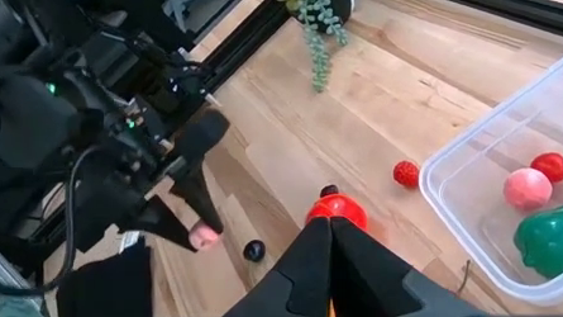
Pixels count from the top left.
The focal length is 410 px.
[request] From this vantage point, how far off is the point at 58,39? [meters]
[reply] 0.31 meters from the camera.
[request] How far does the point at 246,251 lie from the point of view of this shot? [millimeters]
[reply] Maybe 453 millimeters.
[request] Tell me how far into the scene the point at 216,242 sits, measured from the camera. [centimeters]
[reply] I'd say 51 centimeters.
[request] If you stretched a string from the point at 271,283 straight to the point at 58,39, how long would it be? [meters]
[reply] Approximately 0.31 meters.
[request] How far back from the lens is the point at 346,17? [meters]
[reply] Around 0.60 meters.
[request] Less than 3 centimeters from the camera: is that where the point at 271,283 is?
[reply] no
